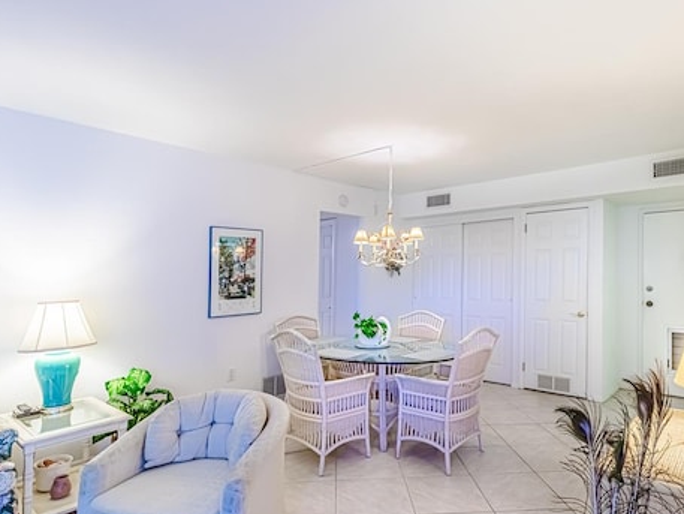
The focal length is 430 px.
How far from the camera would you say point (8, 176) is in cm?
310

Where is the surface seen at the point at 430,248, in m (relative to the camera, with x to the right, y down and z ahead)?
(1.27, -0.12, 6.04)

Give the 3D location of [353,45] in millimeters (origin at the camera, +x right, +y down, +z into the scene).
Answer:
(68, -1033, 2177)

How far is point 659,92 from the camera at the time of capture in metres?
2.57

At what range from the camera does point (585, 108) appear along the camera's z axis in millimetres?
2832

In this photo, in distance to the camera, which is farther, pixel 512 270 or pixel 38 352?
pixel 512 270

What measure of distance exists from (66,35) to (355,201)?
3690 mm

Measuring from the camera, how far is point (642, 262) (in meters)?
4.65

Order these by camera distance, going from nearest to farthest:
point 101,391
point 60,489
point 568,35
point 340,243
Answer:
point 568,35 → point 60,489 → point 101,391 → point 340,243

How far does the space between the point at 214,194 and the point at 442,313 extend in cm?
334

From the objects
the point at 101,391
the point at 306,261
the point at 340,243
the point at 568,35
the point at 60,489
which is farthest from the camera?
the point at 340,243

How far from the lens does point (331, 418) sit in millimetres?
3051

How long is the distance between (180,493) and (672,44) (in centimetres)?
317

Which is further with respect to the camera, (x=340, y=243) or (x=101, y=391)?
(x=340, y=243)

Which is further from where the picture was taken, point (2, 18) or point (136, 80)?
point (136, 80)

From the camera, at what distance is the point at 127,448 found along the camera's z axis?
216 centimetres

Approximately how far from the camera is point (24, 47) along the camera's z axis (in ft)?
7.67

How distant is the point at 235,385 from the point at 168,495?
2374 millimetres

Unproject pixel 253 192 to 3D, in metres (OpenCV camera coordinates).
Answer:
(-0.89, -0.65, 4.54)

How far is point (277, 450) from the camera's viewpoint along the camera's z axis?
2156mm

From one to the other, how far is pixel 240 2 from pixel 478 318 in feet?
15.0

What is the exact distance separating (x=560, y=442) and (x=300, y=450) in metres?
2.16

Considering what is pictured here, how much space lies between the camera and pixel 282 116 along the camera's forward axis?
315cm
